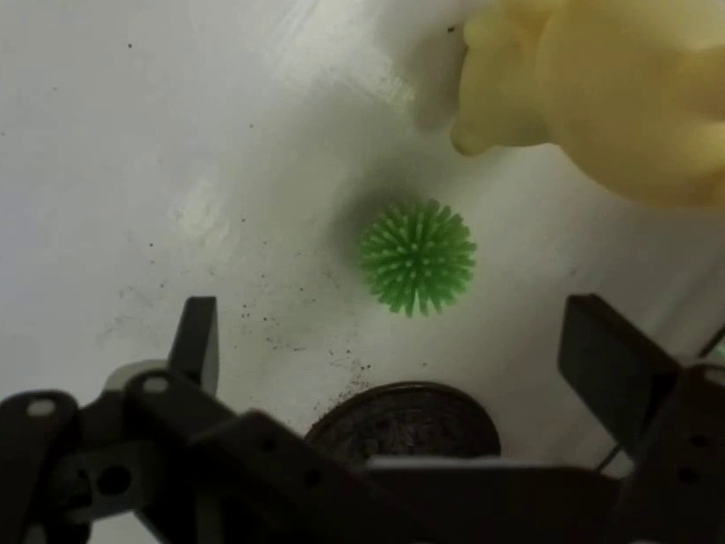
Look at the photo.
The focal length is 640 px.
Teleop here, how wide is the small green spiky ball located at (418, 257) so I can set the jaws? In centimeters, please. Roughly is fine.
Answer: 4 cm, roughly.
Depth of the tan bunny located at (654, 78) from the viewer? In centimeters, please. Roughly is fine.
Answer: 13 cm.
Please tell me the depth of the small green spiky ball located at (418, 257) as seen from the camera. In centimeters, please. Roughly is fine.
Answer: Estimated at 21 cm.
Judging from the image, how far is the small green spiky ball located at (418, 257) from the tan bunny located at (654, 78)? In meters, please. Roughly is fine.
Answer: 0.09 m
